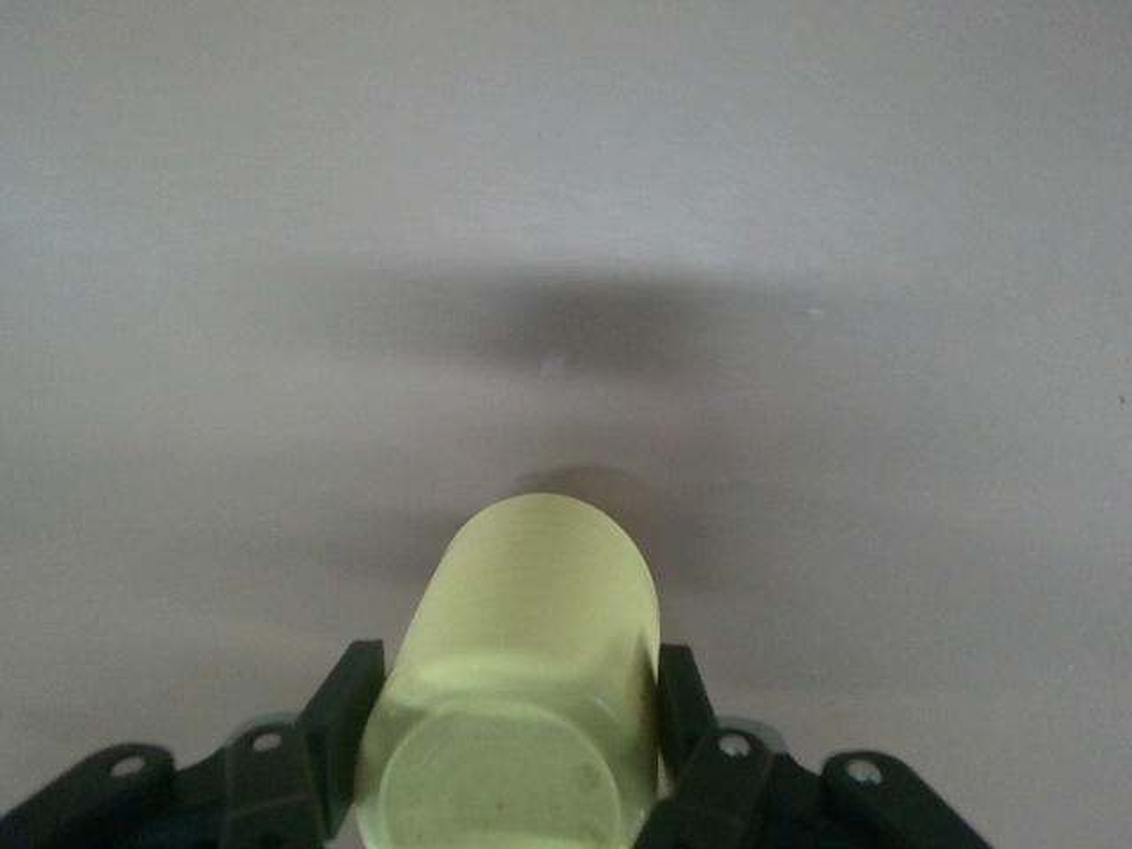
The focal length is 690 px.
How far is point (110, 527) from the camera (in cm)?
26.8
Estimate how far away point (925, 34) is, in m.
0.215
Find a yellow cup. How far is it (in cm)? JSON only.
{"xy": [508, 738], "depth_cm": 11.9}
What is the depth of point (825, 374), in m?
0.238
